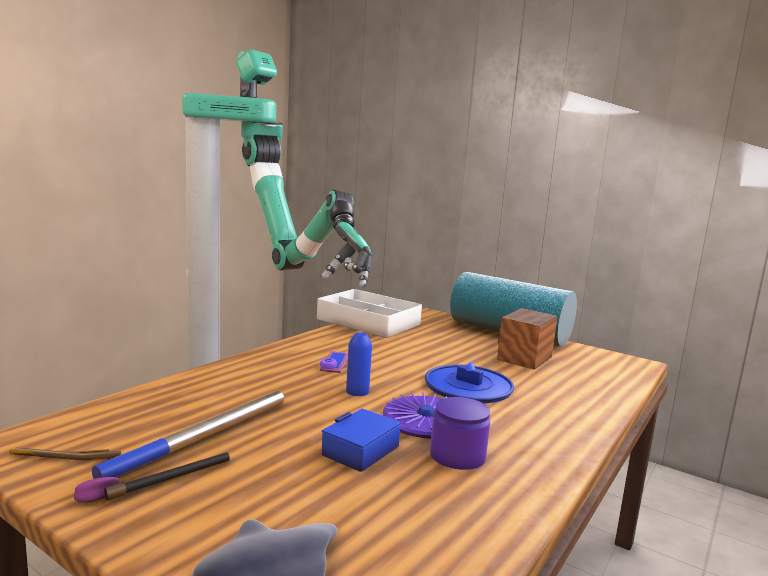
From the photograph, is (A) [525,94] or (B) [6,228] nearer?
(B) [6,228]

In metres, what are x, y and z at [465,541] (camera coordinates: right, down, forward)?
(0.154, 0.480, 1.122)

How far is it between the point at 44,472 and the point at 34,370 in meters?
1.922

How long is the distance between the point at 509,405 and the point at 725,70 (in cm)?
188.4

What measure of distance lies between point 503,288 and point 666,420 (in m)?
1.247

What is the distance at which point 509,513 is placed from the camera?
4.001 ft

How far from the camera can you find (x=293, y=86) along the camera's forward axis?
3933mm

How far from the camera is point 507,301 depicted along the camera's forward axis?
234.5 centimetres

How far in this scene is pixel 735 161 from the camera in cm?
259.6

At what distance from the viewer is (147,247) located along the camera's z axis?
3.294 metres

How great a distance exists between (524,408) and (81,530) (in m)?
1.167

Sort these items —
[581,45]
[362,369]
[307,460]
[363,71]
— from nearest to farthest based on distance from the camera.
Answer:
[307,460], [362,369], [581,45], [363,71]

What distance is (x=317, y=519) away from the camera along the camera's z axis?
115.8cm

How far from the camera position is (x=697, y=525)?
2.490 m

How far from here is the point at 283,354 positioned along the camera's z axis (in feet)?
6.703

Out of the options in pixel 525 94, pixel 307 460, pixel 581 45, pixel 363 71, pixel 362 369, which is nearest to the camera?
pixel 307 460

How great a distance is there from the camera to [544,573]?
1138 millimetres

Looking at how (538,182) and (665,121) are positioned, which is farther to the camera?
(538,182)

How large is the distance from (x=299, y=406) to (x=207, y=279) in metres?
0.808

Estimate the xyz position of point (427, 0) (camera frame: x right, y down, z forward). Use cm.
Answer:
(24.2, -159.9, 329.8)

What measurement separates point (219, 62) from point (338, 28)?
2.503 feet

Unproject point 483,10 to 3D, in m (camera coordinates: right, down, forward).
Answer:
(0.525, -1.464, 3.128)

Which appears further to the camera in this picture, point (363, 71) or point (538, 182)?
point (363, 71)
